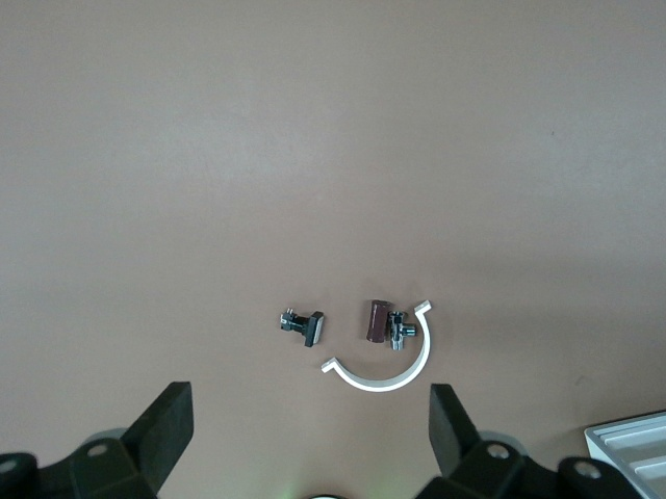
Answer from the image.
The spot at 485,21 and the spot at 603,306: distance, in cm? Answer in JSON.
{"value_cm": 45.4}
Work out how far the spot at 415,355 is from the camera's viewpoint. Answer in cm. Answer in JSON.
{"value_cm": 63.9}
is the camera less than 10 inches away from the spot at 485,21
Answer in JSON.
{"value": false}
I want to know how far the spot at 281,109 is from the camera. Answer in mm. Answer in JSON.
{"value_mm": 599}
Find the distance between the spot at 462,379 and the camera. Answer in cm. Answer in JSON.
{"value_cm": 64.0}
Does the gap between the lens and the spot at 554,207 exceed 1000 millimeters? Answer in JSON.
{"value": false}
